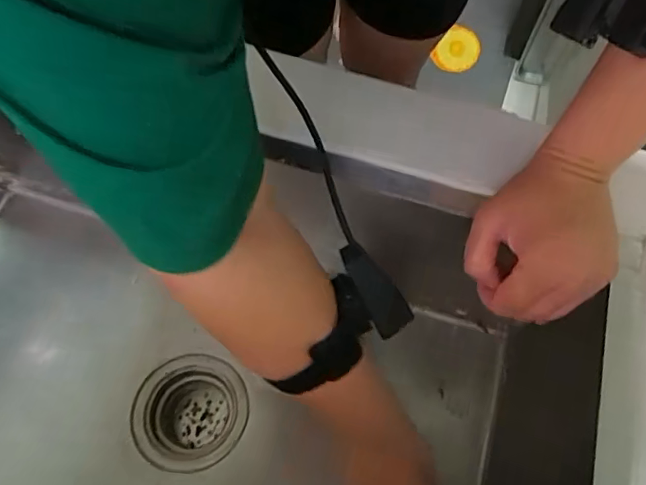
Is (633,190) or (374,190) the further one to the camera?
(374,190)

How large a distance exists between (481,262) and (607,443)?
145 mm

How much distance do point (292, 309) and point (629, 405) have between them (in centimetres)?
23.3

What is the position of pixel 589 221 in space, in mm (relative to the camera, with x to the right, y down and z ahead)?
(175, -13, 318)

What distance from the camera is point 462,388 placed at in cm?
50.7

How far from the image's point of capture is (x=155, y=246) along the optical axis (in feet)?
0.875

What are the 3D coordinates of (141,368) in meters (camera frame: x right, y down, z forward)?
(-0.180, 0.127, 0.515)

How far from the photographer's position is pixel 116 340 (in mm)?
534

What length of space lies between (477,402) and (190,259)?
35.6 cm

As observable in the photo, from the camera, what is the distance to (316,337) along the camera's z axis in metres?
0.326

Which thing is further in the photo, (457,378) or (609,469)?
(457,378)

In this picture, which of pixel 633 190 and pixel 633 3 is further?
pixel 633 190

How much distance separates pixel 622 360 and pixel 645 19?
22.3cm

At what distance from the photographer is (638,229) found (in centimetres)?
37.2

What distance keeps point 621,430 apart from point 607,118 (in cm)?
20.3

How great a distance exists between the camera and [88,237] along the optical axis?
577mm

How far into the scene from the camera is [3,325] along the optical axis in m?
0.536

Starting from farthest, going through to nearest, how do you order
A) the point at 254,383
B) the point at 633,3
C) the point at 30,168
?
the point at 30,168, the point at 254,383, the point at 633,3

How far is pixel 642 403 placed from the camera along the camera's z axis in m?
0.314

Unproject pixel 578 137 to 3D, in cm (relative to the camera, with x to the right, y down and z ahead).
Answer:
(16.5, -6.8, 31.3)

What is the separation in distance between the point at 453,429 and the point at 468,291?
138 millimetres

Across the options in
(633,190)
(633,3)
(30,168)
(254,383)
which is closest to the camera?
(633,3)

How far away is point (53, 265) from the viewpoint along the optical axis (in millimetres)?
568
